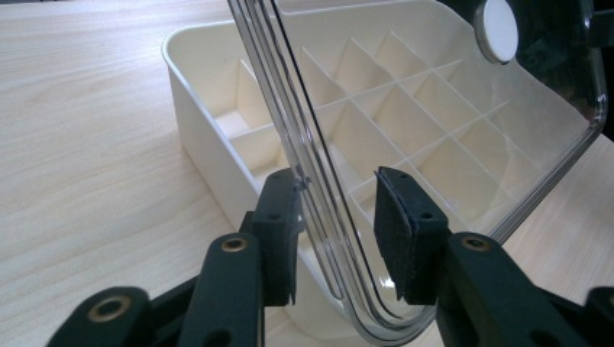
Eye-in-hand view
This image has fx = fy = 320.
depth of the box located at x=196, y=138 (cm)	18.8
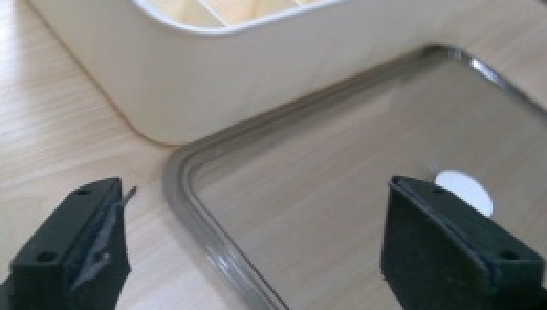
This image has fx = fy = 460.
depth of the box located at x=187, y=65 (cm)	19.0
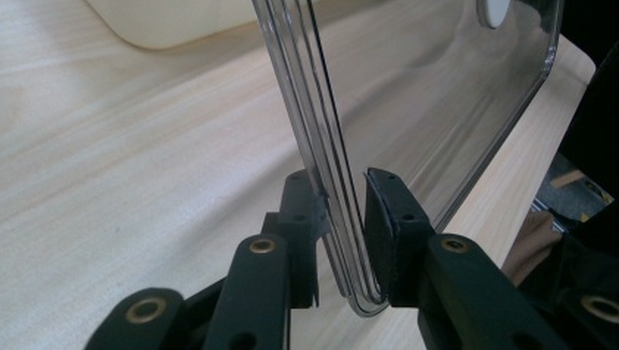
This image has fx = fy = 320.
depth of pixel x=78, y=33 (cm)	19.1
